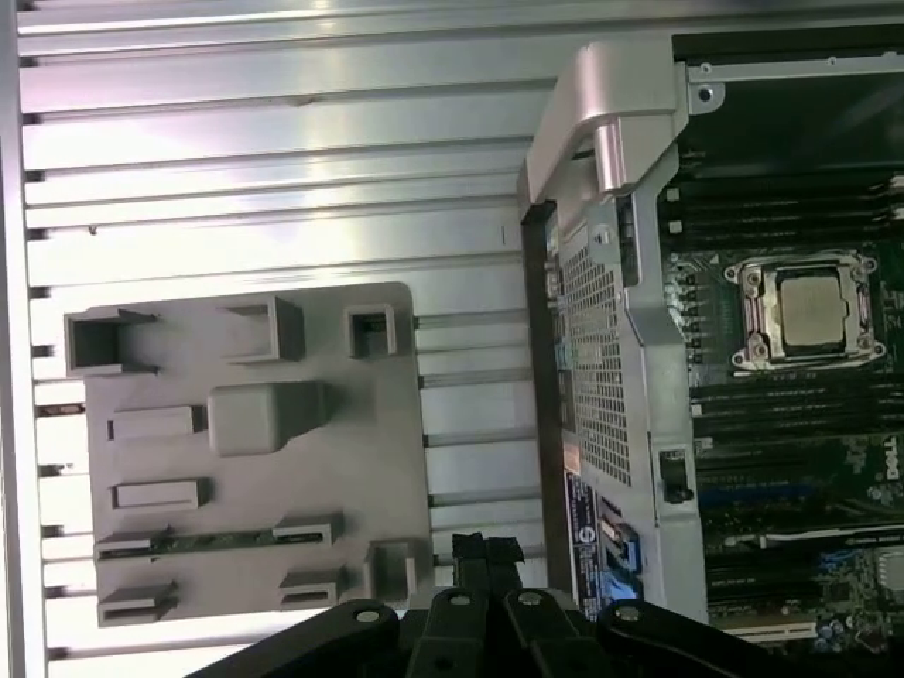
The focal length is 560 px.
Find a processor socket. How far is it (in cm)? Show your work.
Location: (808, 318)
Edge pixels: (745, 317), (869, 306)
Apparent span = sqrt((869 - 745)^2 + (317 - 306)^2) = 124 px
Actual span ≈ 8.2 cm
Depth = focal length * actual span / apparent span = 560 * 8.2 / 124 = 37.0 cm
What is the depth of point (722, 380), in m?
0.359
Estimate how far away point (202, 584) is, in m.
0.360
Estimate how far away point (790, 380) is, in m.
0.359
